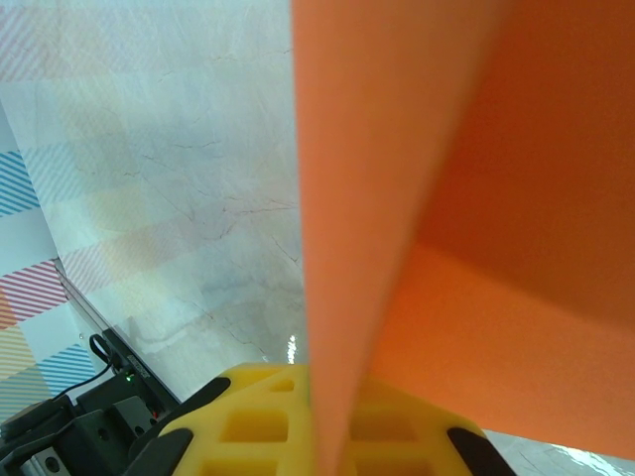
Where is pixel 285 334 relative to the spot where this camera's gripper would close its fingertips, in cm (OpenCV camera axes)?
(-1.5, 1.2, 10.0)

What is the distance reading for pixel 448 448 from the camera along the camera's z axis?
57 millimetres

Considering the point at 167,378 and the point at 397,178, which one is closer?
the point at 397,178

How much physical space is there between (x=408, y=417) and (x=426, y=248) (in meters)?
0.050

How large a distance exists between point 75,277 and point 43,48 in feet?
1.077

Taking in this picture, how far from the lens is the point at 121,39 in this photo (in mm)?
203

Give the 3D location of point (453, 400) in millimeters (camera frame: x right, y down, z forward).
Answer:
(44, 50, 122)

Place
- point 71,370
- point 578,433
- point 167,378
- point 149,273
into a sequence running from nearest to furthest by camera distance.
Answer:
point 578,433 → point 149,273 → point 167,378 → point 71,370

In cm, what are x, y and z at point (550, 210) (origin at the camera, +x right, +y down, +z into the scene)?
(5.1, -0.6, 8.3)

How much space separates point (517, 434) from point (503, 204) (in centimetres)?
7.4

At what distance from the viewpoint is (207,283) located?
235mm

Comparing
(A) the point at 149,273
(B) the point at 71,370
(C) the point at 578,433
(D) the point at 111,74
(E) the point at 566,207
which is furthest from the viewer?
(B) the point at 71,370

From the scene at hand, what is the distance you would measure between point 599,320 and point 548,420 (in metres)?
0.038

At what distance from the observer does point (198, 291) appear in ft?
0.817

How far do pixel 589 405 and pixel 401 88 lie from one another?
92mm

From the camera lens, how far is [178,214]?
23.0 cm

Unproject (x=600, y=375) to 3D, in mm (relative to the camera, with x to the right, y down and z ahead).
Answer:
(67, 32, 90)

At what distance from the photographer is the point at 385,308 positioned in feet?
0.402

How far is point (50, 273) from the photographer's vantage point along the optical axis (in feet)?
2.039

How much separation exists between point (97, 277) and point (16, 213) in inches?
9.46

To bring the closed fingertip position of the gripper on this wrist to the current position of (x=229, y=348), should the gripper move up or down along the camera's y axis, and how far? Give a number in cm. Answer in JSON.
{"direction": "down", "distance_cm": 3.4}

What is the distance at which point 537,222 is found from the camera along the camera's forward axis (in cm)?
8.6

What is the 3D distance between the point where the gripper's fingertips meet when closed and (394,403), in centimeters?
2.7

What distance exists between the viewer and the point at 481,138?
0.087 metres

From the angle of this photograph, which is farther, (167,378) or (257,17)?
(167,378)

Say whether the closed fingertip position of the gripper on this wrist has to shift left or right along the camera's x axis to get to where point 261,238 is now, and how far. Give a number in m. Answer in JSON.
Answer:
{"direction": "left", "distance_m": 0.025}

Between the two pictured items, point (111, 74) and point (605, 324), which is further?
point (111, 74)
